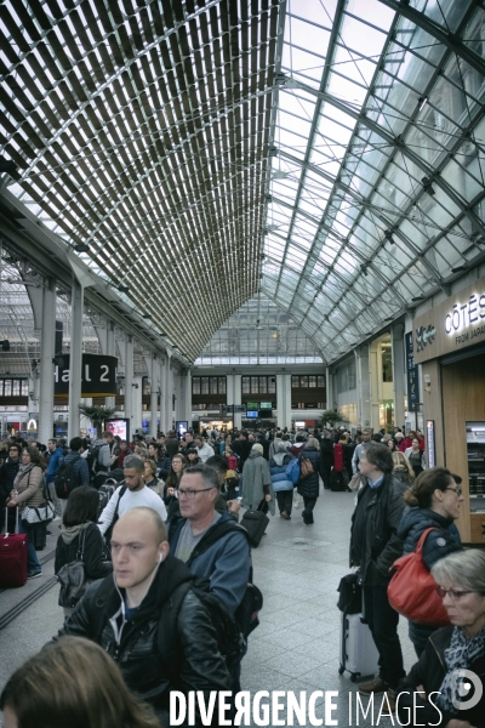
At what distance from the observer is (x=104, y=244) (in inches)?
766

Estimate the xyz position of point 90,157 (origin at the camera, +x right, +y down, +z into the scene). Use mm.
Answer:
(-4019, -5460, 15156)

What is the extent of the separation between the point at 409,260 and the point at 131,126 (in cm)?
1345

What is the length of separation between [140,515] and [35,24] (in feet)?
36.3

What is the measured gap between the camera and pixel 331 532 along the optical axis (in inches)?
440

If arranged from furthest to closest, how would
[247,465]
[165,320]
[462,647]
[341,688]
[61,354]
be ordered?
1. [165,320]
2. [61,354]
3. [247,465]
4. [341,688]
5. [462,647]

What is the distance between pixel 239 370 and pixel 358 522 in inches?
2102

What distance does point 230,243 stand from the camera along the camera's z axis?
30.4m

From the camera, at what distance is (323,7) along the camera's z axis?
595 inches

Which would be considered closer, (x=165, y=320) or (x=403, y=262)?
(x=403, y=262)

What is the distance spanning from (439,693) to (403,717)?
234 mm

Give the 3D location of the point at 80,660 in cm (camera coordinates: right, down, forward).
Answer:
(-34, 63, 122)

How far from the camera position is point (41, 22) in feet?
33.9

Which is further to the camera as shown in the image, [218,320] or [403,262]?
[218,320]

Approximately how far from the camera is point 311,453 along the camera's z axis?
1390 centimetres

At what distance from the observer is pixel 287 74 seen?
60.4ft

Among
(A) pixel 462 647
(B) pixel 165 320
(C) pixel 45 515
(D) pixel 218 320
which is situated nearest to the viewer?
(A) pixel 462 647

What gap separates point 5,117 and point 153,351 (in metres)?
25.4

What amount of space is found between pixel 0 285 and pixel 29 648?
1613 inches

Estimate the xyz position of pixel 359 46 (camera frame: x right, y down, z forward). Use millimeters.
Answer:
(3275, -8875, 16062)

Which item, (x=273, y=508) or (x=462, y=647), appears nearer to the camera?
(x=462, y=647)

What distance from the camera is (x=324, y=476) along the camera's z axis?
19594 mm

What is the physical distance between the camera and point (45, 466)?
31.3 feet
